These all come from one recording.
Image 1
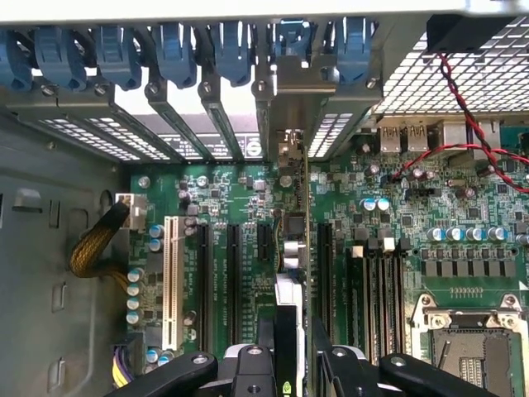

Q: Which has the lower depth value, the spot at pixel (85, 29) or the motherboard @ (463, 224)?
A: spot at pixel (85, 29)
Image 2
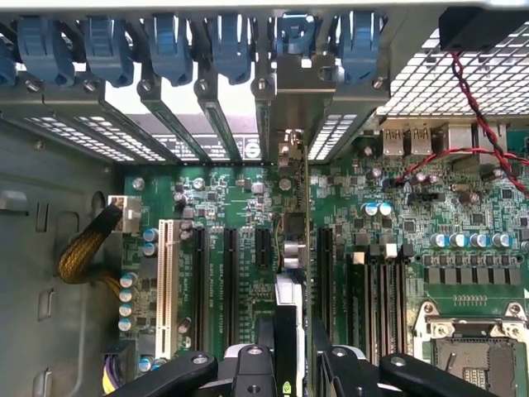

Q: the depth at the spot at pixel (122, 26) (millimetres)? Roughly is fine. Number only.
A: 101
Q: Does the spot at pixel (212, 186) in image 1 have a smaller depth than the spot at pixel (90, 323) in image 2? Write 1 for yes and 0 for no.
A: 0
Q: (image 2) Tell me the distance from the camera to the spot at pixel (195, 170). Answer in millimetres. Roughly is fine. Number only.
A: 224
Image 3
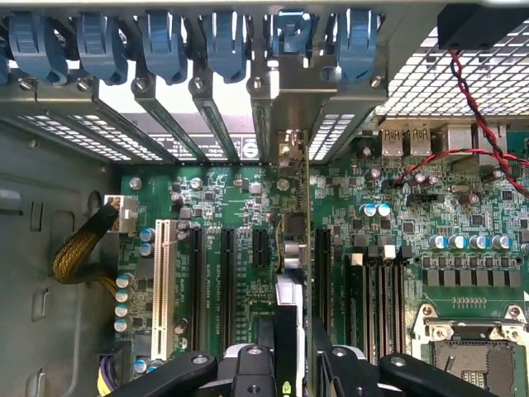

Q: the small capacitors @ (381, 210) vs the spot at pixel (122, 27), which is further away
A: small capacitors @ (381, 210)
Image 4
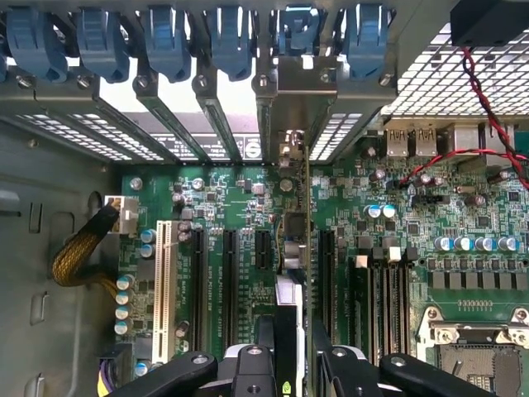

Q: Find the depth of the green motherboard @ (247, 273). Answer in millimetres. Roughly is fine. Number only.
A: 212
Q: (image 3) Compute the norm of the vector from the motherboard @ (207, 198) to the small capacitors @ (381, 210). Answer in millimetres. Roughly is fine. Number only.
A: 114
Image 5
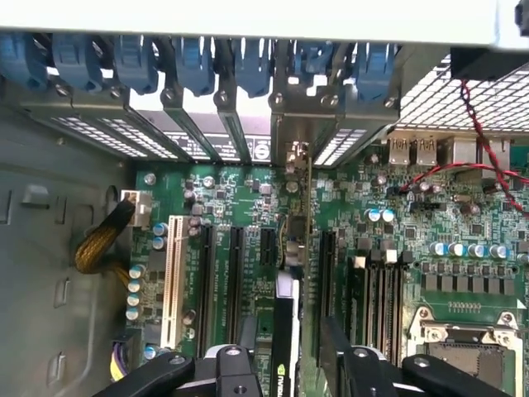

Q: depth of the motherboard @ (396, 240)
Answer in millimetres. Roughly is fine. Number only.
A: 224
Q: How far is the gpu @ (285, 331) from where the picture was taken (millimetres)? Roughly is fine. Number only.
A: 147
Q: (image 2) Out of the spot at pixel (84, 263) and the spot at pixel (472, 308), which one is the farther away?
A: spot at pixel (472, 308)
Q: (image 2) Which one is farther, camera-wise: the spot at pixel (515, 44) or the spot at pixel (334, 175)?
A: spot at pixel (334, 175)
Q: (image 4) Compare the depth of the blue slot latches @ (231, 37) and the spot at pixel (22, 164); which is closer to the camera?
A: blue slot latches @ (231, 37)
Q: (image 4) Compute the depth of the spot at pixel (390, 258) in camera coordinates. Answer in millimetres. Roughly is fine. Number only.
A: 193
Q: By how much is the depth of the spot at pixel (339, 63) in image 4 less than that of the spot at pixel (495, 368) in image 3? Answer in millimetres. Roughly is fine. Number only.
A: 98
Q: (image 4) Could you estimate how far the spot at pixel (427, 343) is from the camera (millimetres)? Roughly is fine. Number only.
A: 203
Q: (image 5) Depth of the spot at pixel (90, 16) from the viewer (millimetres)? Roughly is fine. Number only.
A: 80
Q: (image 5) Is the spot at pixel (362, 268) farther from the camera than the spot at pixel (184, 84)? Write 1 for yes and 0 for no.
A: 1
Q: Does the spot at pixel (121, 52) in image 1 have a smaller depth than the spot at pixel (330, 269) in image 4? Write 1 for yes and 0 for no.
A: 1
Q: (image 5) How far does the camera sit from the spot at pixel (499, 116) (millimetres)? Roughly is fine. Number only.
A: 165
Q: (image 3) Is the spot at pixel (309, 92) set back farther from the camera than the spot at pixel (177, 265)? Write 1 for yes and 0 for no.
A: 0
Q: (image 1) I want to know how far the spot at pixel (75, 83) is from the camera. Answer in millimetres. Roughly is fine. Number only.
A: 119
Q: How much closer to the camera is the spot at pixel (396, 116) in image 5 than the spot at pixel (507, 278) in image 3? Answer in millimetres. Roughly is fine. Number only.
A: 87
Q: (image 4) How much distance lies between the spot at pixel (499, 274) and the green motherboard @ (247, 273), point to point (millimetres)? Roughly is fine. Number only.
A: 160
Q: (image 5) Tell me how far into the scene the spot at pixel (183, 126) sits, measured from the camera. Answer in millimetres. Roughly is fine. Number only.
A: 144
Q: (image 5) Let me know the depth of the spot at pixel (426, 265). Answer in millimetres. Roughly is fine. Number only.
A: 222
